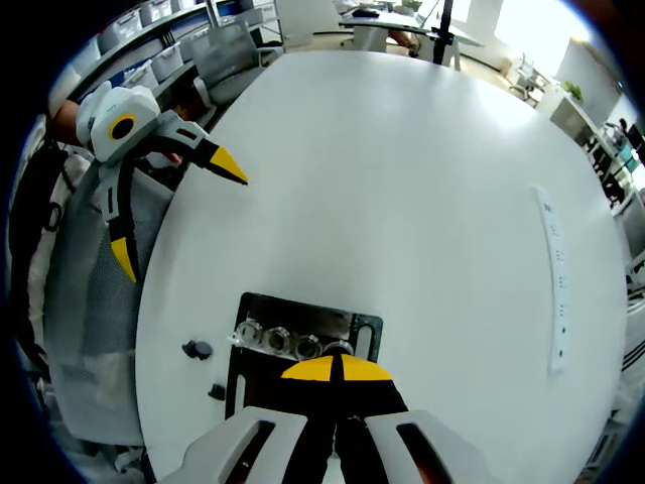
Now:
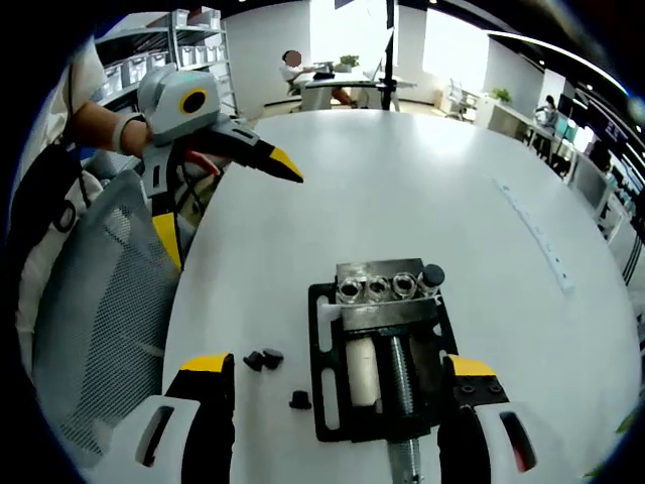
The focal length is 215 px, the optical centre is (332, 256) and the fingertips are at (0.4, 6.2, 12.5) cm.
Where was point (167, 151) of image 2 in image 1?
[117, 171]
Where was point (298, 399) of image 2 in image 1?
[216, 391]
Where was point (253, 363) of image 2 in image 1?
[190, 350]
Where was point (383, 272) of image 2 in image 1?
[293, 323]
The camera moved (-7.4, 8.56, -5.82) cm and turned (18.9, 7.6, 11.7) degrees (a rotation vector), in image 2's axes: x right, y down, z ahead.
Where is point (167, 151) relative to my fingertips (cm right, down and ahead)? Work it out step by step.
Same point in image 1: (117, 171)
Lens distortion: significant, but it mostly cancels in the depth
With the camera's turn undone = (117, 171) rotated by (-18.9, -7.6, -11.7) degrees = (56, 291)
Parallax in y = 291 − 151 = 140 px
Pixels from centre = 291 − 256 = 35 px
Depth = (focal length × move down − pixels from centre × move ahead) ÷ parallax = (215 × 8.56 − 35 × (-5.82)) ÷ 140 = (1840.4 − (-203.7)) ÷ 140 = 2044.1 ÷ 140 = 14.6 cm
Right of the camera ≈ -16.3 cm
Down from the camera ≈ -10.4 cm
From the fingertips = (right, down, depth) − fingertips = (-16.3, -10.4, 14.6) − (0.4, 6.2, 12.5) = (-16.7, -16.6, 2.1) cm
Would closing now pinch that exact spot? no
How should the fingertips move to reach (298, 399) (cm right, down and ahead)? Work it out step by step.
Same point in image 1: (216, 391)
Lens distortion: too large to triangulate
Depth by eye ≈ 14.9 cm
Right of the camera ≈ -2.8 cm
Down from the camera ≈ 11.9 cm
From the fingertips = (right, down, depth) − fingertips = (-2.8, 11.9, 14.9) − (0.4, 6.2, 12.5) = (-3.2, 5.7, 2.4) cm
Would closing now pinch that exact spot? no
